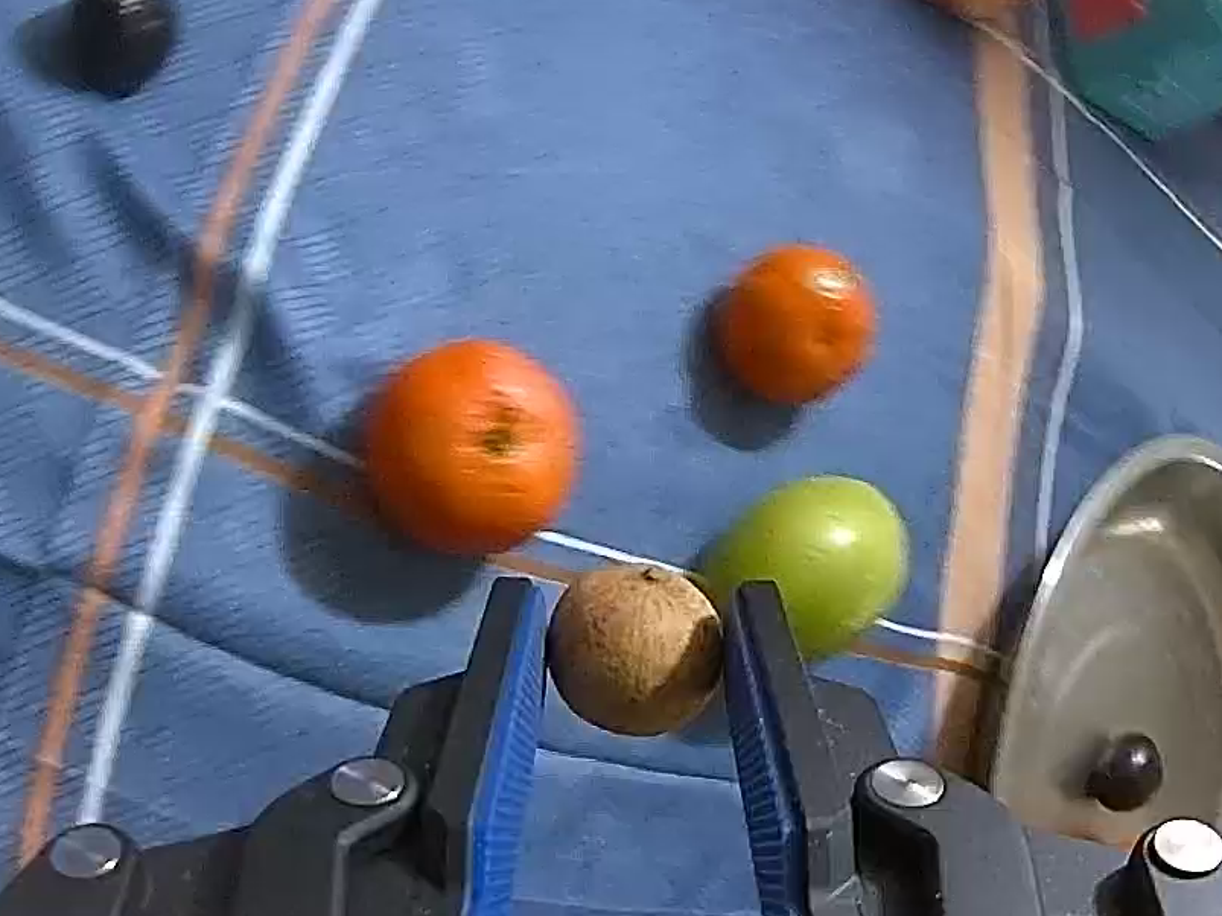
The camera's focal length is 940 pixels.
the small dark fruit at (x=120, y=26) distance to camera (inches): 6.2
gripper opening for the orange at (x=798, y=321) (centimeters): 3.7
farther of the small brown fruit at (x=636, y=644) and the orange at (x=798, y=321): orange
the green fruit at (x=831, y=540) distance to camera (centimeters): 18.9
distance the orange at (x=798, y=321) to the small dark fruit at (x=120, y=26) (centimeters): 15.7
